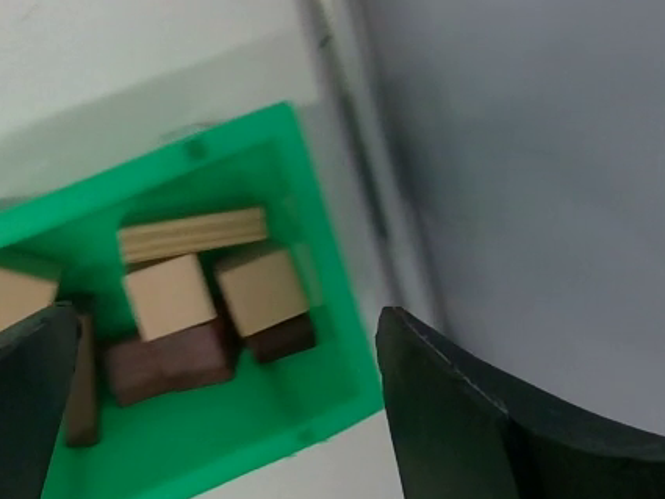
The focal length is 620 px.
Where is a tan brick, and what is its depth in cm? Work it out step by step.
Location: (193, 235)
Edges: (121, 248), (264, 220)
Size in the image = sqrt((264 - 121)^2 + (248 - 220)^2) = 146 px
True size ≈ 5.8 cm
Distance from the camera = focal length * true size / size in the image = 620 * 5.8 / 146 = 24.6 cm
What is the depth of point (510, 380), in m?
0.096
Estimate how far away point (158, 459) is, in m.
0.230
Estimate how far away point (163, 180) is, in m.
0.198
